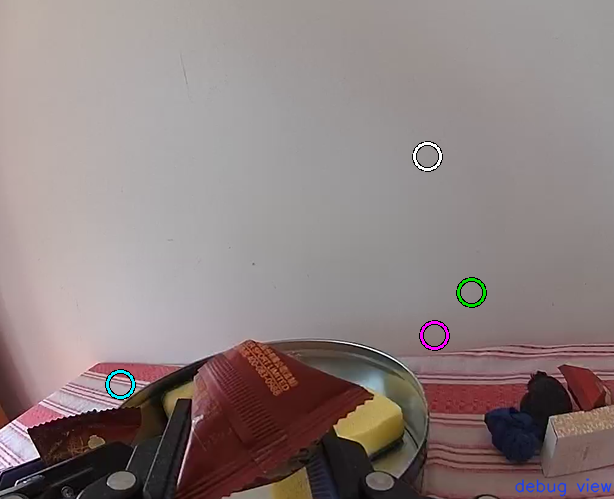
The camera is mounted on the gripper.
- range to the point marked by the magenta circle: 42.2 centimeters
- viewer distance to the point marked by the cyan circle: 48.7 centimeters
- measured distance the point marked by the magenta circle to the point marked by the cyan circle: 45.1 centimeters
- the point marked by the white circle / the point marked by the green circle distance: 15.8 centimeters
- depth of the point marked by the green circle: 40.0 centimeters
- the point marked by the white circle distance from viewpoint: 38.3 centimeters
